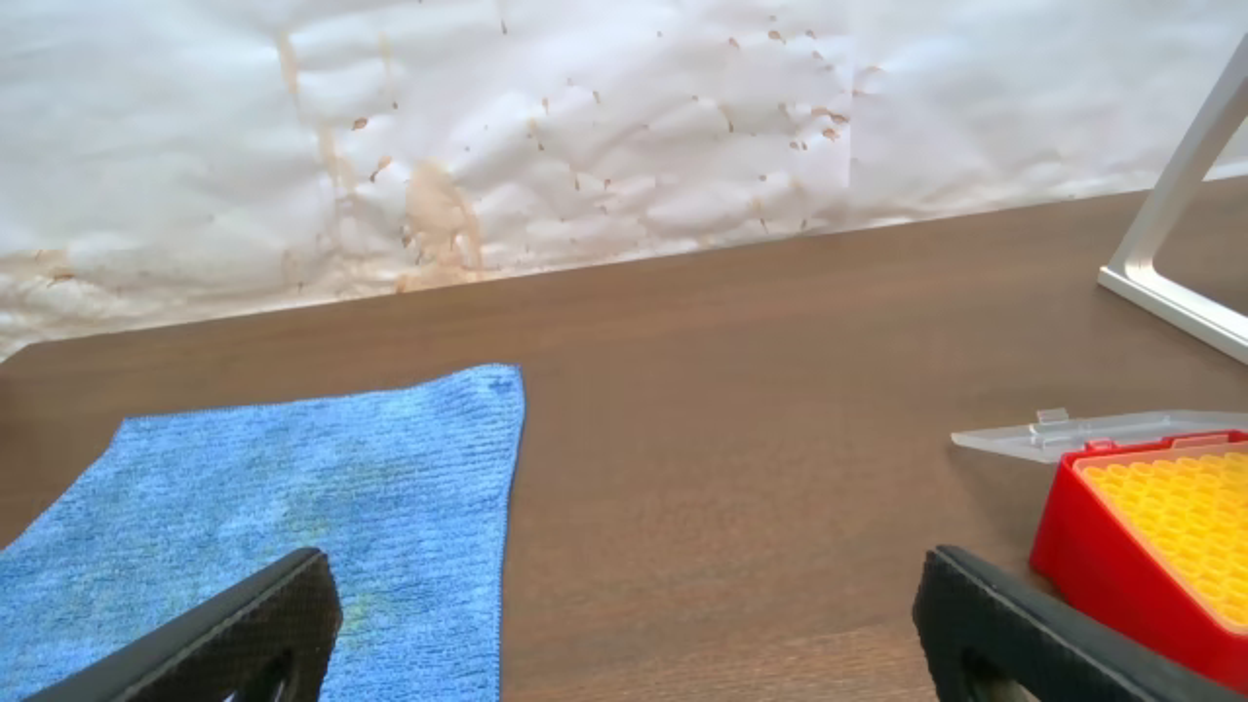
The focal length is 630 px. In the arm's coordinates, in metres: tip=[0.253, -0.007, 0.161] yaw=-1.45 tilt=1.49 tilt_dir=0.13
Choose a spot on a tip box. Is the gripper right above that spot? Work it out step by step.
Tip box: at (1161, 537)
Where the gripper would land: below the picture
Gap right in the picture: about 0.178 m
Gap up in the picture: about 0.103 m
Picture right, in the arm's axes = (cos(yaw), sin(yaw)) = (cos(-1.45), sin(-1.45)) = (0.121, -0.993)
Picture up, in the arm's axes = (-sin(yaw), cos(yaw)) = (0.993, 0.121)
Move = gap right * picture right + gap up * picture up = 0.178 * (0.121, -0.993) + 0.103 * (0.993, 0.121) = (0.124, -0.164) m
Target = tip + move = (0.253, -0.007) + (0.124, -0.164) = (0.377, -0.171) m
Distance to move = sqrt(0.124^2 + (-0.164)^2) = 0.206 m
Lined up (within 0.02 m)? 0.206 >= 0.02, so no
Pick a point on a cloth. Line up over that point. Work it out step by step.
Cloth: at (275, 527)
Where the gripper would land: below the picture
Gap right in the picture: about -0.218 m
Gap up in the picture: about 0.174 m
Picture right, in the arm's axes = (cos(yaw), sin(yaw)) = (cos(-1.45), sin(-1.45)) = (0.121, -0.993)
Picture up, in the arm's axes = (-sin(yaw), cos(yaw)) = (0.993, 0.121)
Move = gap right * picture right + gap up * picture up = -0.218 * (0.121, -0.993) + 0.174 * (0.993, 0.121) = (0.146, 0.238) m
Target = tip + move = (0.253, -0.007) + (0.146, 0.238) = (0.399, 0.231) m
Distance to move = sqrt(0.146^2 + 0.238^2) = 0.279 m
Lined up to begin with (within 0.02 m)? 0.279 >= 0.02, so no
